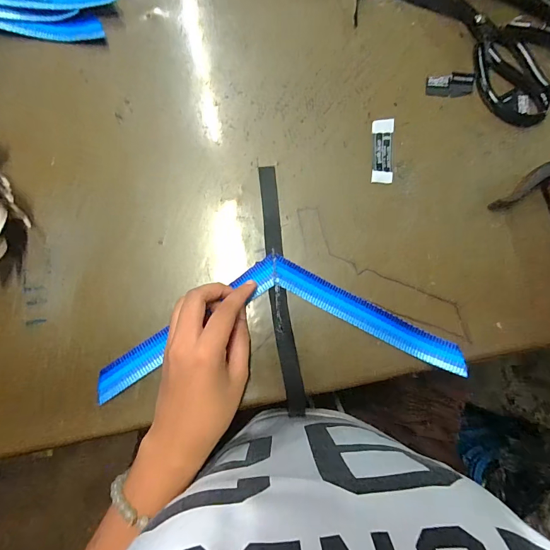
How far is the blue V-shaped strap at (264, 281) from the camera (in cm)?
31.0
